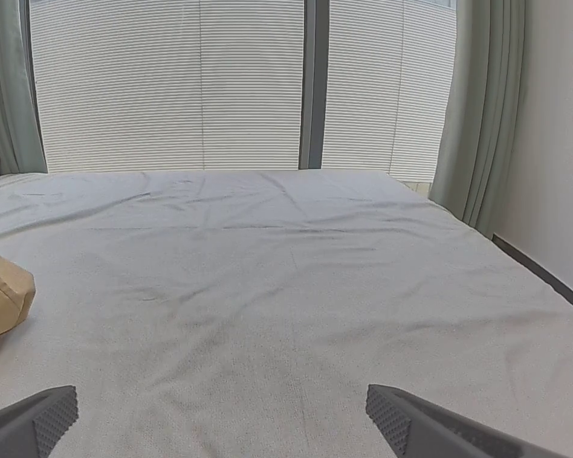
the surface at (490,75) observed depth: 1.35 metres.
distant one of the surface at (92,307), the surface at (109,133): The surface at (109,133).
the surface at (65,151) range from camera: 1.32 metres.
